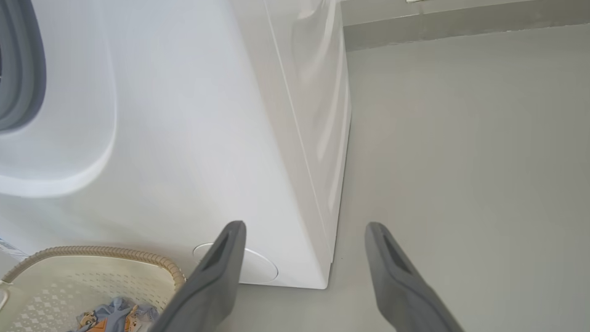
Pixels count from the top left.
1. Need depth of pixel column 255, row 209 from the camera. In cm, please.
27 centimetres
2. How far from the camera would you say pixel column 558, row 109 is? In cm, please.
53 centimetres
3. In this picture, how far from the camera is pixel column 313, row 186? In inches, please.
12 inches
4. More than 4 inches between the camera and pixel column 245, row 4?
Yes
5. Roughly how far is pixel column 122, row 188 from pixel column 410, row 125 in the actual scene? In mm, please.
508 millimetres
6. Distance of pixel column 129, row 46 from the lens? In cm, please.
18 centimetres
